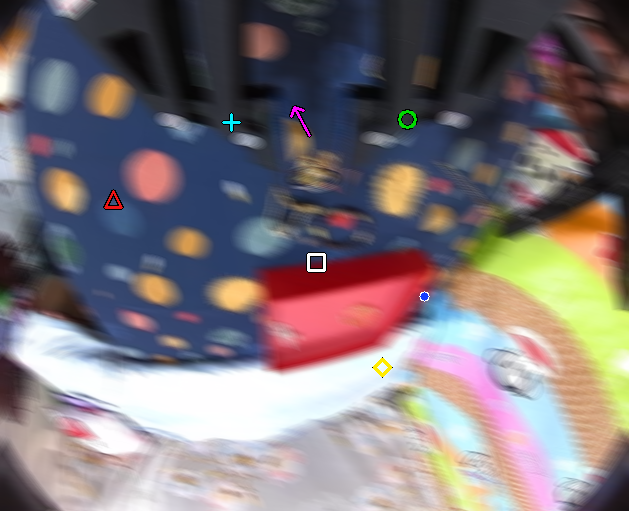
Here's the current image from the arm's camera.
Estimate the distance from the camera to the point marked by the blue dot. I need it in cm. 49.7 cm
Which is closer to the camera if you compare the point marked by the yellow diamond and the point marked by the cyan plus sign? the point marked by the cyan plus sign
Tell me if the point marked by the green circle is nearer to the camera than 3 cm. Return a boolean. false
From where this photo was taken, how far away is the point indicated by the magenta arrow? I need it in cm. 17.0 cm
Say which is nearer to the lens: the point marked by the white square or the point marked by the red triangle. the point marked by the red triangle
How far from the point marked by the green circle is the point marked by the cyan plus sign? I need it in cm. 5.3 cm
